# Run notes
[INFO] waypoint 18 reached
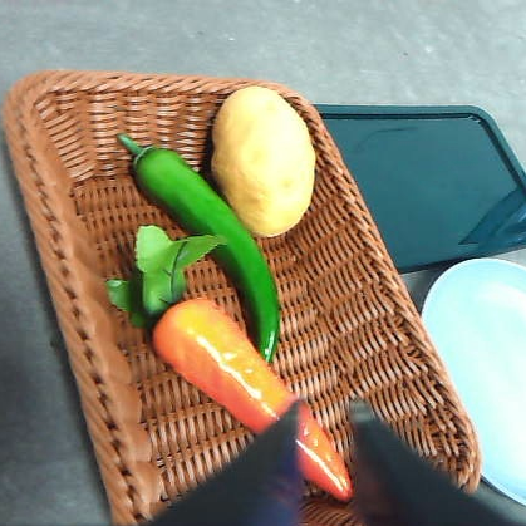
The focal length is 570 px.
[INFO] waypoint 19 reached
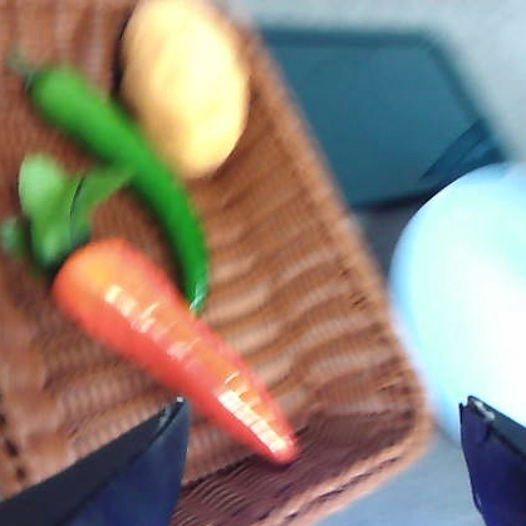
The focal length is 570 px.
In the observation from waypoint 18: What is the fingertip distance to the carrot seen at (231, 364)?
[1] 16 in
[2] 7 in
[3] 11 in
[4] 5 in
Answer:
2
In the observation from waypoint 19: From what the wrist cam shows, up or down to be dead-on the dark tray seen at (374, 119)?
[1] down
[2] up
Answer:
2
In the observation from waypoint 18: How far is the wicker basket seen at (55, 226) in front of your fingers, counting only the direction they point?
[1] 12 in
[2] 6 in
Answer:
2
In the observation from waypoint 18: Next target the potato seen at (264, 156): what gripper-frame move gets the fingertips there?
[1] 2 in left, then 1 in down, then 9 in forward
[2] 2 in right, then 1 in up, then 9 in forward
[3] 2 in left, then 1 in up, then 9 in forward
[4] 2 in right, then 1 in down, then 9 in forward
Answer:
3
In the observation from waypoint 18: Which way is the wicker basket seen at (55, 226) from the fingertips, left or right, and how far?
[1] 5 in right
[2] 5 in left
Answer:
2
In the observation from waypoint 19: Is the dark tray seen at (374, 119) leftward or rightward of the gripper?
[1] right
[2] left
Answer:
1
